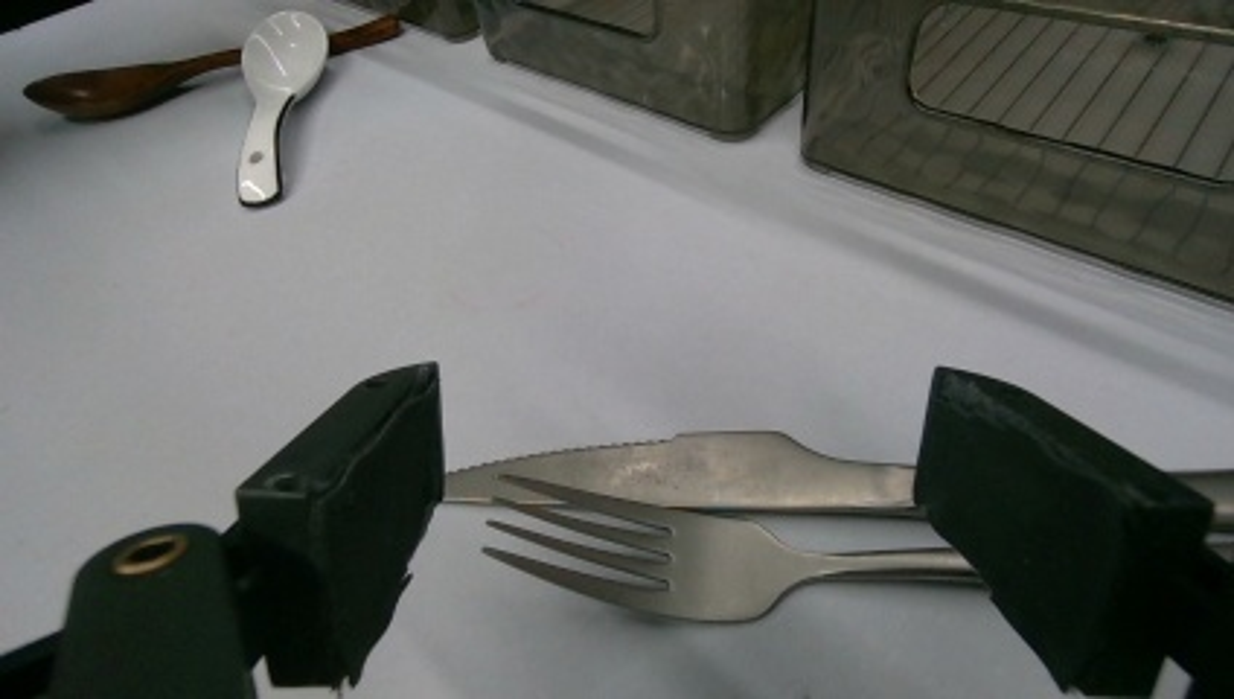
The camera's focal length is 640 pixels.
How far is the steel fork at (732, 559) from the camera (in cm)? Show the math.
Actual size ~ 2.1 cm
Endpoints: (722, 620), (739, 519)
Size in the image = sqrt((739 - 722)**2 + (620 - 519)**2) = 102 px
Distance = focal length * actual size / size in the image = 640 * 2.1 / 102 = 13.2 cm
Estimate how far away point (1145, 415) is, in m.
0.142
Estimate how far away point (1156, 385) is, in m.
0.146
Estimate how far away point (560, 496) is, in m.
0.149
